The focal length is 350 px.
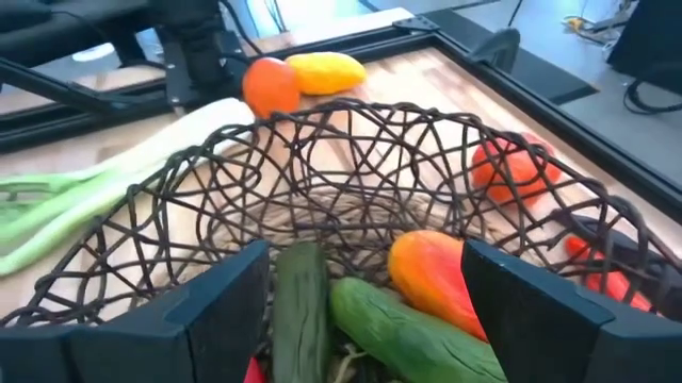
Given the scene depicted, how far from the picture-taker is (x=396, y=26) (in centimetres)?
59.2

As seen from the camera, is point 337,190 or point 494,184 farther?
point 337,190

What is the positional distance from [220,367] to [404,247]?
17.4 centimetres

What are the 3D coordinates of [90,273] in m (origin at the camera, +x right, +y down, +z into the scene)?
(-0.134, 0.043, 0.185)

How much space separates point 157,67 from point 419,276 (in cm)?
56.2

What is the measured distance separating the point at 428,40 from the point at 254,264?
1.891 ft

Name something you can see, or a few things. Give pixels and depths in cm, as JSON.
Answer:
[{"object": "cucumber", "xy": [410, 330], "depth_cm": 18.7}]

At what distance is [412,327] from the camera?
0.19 metres

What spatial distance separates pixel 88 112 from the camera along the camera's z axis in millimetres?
449

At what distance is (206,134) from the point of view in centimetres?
39.5

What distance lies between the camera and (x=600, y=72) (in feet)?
6.82

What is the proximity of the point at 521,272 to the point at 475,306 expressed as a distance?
2.3 cm

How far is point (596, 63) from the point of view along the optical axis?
2.15m

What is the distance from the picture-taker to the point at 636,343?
0.05m

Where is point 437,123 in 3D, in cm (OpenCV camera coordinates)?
(12.3, -8.7, 43.2)

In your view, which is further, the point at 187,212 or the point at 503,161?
the point at 187,212

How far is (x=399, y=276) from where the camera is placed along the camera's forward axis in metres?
0.23

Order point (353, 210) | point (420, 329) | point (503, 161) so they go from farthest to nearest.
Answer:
point (353, 210) > point (503, 161) > point (420, 329)
